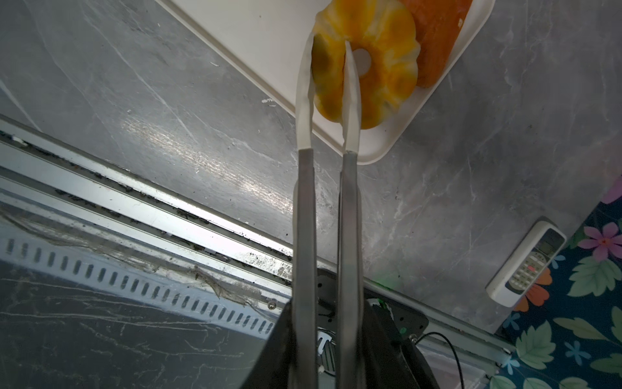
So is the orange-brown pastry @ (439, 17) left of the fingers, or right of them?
right
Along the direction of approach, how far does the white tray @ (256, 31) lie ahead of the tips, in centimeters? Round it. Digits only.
18
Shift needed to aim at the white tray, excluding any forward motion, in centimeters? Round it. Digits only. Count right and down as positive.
[-6, -12]
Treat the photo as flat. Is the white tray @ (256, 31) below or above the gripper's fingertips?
above
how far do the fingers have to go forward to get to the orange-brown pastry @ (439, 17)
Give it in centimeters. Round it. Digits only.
16
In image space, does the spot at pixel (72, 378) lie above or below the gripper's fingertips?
below
